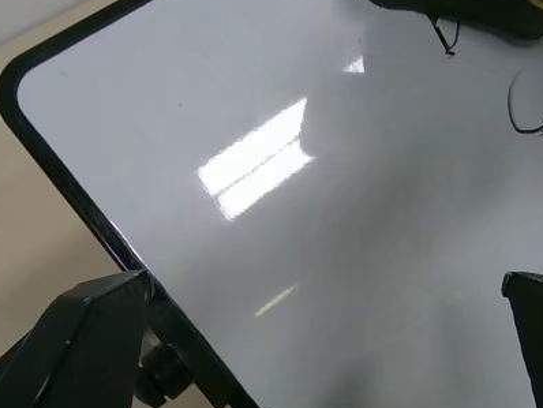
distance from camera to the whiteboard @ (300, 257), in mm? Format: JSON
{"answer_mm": 151}

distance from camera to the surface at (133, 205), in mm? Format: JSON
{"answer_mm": 143}

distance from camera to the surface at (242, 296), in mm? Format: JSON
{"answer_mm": 145}

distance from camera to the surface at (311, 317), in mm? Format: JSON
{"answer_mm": 148}

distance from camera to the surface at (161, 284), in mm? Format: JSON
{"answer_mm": 141}

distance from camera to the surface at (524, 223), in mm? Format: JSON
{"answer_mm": 171}

